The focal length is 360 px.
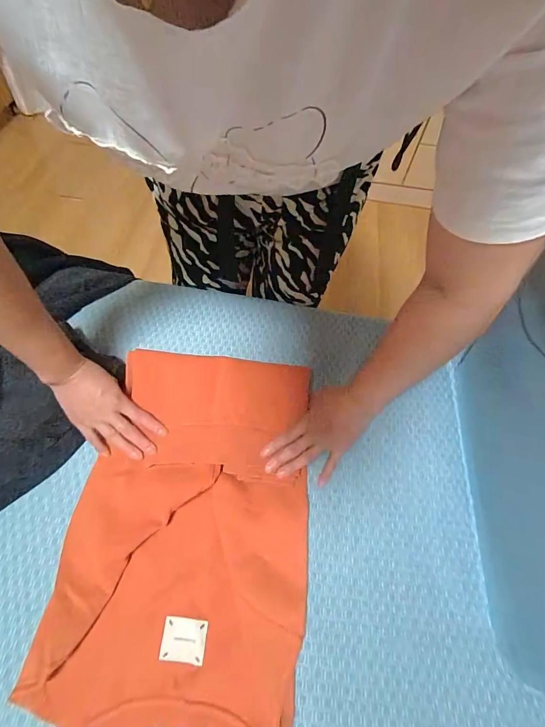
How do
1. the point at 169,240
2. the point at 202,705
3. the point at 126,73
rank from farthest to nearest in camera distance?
the point at 169,240
the point at 202,705
the point at 126,73

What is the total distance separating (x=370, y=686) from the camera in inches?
16.26

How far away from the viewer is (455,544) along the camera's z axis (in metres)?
0.488

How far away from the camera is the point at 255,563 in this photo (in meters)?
0.441

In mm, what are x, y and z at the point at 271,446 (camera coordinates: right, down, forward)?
(-1, 112, 501)

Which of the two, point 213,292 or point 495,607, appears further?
point 213,292

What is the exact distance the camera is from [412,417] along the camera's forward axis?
1.874ft

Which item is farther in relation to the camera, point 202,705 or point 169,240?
point 169,240

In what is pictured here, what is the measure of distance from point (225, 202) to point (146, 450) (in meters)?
0.385

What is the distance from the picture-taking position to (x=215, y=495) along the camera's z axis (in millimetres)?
479

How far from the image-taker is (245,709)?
37.4 cm

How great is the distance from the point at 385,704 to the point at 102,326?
25.05 inches

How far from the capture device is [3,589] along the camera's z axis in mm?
427

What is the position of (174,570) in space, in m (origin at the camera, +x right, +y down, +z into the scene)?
(-0.118, 0.246, 0.442)

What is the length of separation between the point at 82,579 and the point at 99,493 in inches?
3.74

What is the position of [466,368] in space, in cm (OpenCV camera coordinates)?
(29.6, 0.5, 55.7)

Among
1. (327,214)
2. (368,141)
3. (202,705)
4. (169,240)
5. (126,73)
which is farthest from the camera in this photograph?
(169,240)

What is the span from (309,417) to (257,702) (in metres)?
0.301

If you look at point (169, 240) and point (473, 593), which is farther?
point (169, 240)

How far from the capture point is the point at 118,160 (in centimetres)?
146.8

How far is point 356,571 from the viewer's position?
0.465 m

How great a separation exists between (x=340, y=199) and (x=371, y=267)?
1.050 metres

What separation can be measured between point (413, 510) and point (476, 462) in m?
0.115
